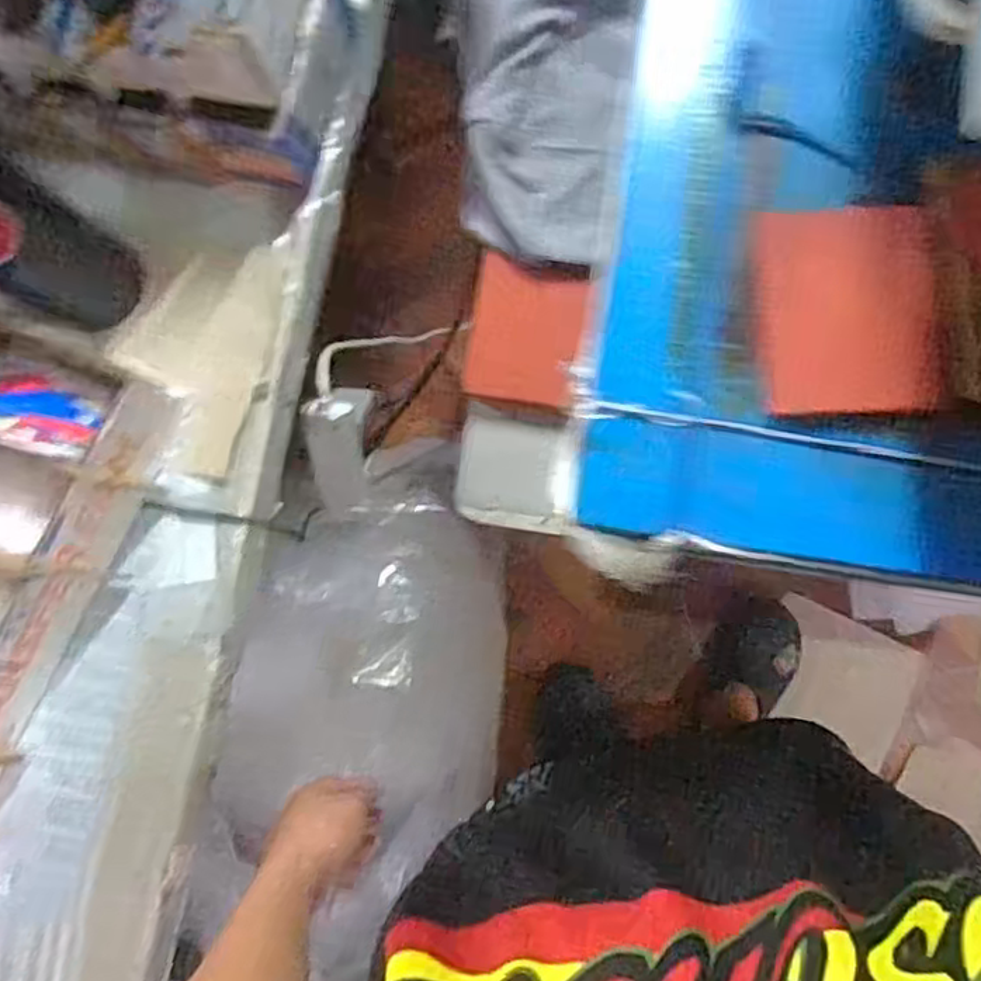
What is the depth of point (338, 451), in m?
0.74
